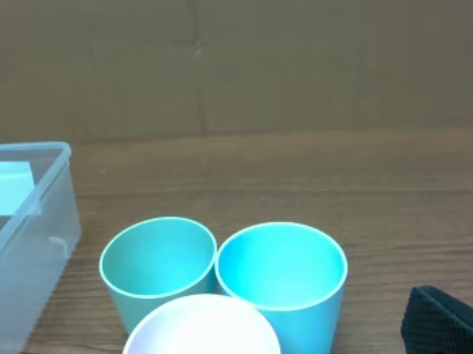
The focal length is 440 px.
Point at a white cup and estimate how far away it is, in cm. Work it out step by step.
Position in the image: (201, 349)
Endpoints: (125, 344), (279, 344)
Span in pixels = 279 - 125 = 154 px
Real span ~ 7.5 cm
Depth = focal length * real span / span in pixels = 440 * 7.5 / 154 = 21.4 cm
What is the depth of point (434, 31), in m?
0.523
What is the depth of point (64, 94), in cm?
64.5
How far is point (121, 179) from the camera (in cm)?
55.8
